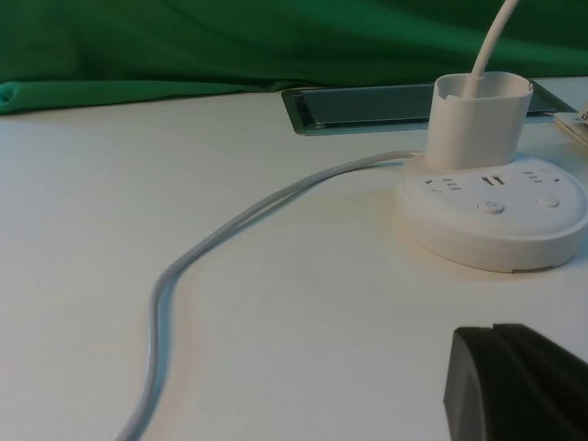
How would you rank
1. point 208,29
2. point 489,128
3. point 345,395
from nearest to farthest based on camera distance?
point 345,395 < point 489,128 < point 208,29

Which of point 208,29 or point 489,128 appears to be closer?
point 489,128

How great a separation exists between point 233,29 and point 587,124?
35.4cm

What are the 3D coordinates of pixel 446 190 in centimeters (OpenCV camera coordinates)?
(10.6, -2.1, 38.7)

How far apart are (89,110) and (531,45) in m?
0.493

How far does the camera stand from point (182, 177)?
0.466 metres

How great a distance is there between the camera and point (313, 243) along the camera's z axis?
1.282 feet

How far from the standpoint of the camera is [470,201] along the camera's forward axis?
0.372 m

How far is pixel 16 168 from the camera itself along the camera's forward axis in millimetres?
477

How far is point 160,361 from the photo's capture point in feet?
1.000

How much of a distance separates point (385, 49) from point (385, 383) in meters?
0.428

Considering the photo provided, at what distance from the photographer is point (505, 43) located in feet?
2.074

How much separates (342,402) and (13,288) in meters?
0.223

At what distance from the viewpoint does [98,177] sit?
0.466m

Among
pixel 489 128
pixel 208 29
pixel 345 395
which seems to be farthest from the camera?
pixel 208 29

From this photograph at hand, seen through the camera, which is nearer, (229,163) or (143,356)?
(143,356)

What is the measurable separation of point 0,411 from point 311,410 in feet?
0.516

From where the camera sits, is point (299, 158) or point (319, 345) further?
point (299, 158)

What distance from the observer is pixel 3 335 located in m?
0.319

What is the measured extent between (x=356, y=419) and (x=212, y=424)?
2.78 inches

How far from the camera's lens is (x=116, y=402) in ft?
0.925

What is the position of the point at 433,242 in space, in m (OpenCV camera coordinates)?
(0.095, 0.015, 0.379)

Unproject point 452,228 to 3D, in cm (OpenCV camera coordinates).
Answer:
(10.2, 0.5, 36.1)
